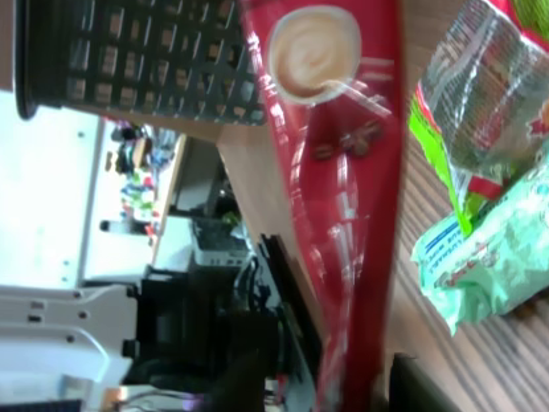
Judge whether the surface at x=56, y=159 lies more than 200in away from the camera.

no

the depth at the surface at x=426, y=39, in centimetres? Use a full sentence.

The surface at x=426, y=39 appears at a camera distance of 31cm.

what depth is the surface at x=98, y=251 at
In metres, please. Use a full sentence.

The distance from the camera to the surface at x=98, y=251 is 2.91m.

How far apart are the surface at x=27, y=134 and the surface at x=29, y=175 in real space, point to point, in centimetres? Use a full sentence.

Taking depth into account, the surface at x=27, y=134 and the surface at x=29, y=175 are 25cm apart.

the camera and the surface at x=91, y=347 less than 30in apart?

yes

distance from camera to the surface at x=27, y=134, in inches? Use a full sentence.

In this image, the depth of the surface at x=27, y=134 is roughly 107in.

